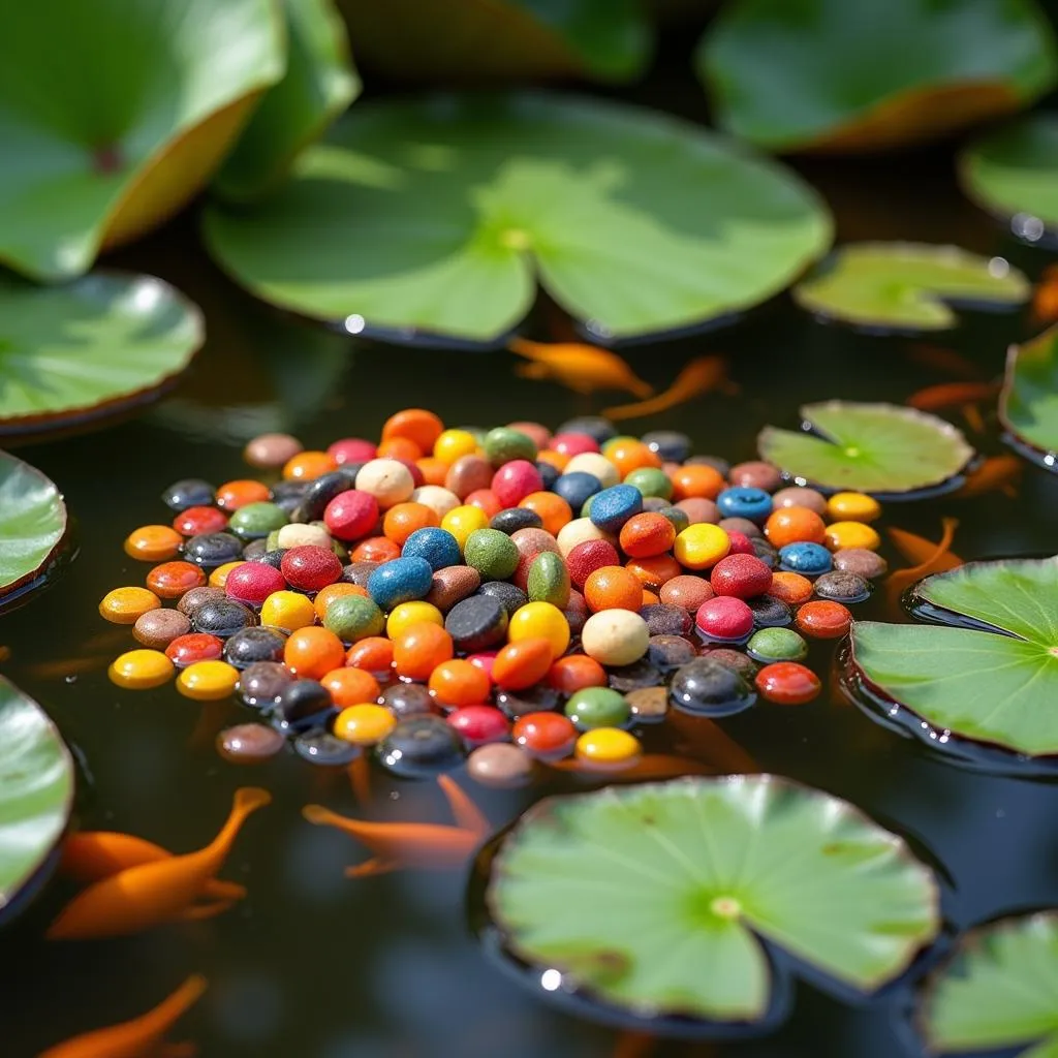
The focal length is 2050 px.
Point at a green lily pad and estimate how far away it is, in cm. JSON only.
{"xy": [522, 222], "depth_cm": 54.3}
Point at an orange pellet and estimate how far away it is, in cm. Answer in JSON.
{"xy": [459, 684], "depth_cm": 36.6}
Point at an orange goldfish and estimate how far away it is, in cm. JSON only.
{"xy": [157, 885], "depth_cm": 33.3}
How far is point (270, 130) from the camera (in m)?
0.534
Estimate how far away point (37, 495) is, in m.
0.413
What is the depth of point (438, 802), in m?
0.350
